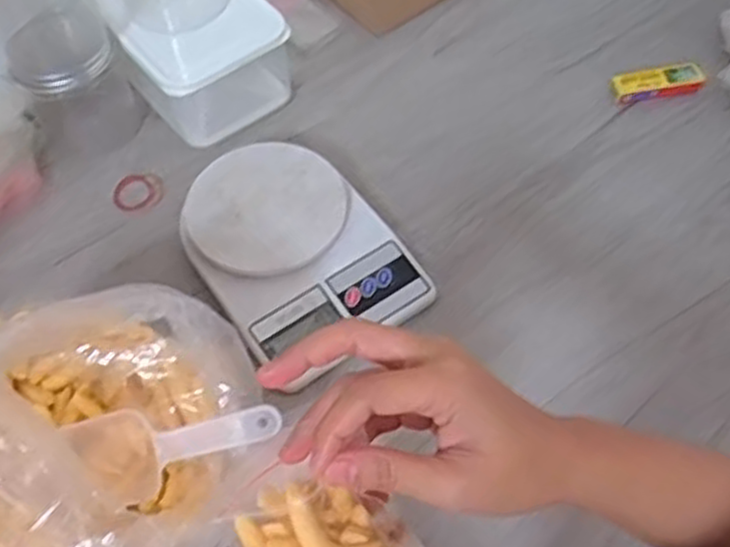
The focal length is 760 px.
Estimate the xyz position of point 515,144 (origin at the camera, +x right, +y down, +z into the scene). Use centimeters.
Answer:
(14.2, -12.2, 72.0)

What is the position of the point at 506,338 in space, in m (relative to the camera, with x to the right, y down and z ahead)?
(0.113, 0.052, 0.611)

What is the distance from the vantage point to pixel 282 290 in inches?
24.21

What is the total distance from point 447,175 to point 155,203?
0.900 ft

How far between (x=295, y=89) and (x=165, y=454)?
1.443 feet

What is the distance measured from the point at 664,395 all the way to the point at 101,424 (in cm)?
41.2

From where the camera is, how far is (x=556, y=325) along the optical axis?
0.61 metres

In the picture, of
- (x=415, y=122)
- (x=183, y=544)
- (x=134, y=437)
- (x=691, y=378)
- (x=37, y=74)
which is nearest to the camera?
(x=183, y=544)

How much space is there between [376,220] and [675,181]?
27.2 centimetres

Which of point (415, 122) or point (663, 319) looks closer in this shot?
point (663, 319)

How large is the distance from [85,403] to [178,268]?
0.21m

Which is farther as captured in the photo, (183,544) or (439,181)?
(439,181)

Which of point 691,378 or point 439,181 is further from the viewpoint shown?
point 439,181

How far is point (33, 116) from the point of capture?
2.351 ft

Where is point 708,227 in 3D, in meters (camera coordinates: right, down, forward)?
(0.305, -0.041, 0.678)

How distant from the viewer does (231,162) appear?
26.33 inches

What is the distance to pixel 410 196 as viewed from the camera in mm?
718

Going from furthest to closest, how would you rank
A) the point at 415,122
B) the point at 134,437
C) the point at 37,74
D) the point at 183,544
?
the point at 415,122
the point at 37,74
the point at 134,437
the point at 183,544

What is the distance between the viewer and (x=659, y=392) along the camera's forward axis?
592 mm

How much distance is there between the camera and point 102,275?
67.7cm

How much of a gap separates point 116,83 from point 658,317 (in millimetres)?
548

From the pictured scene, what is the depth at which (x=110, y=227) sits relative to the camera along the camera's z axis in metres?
0.70

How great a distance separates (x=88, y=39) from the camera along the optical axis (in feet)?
2.29
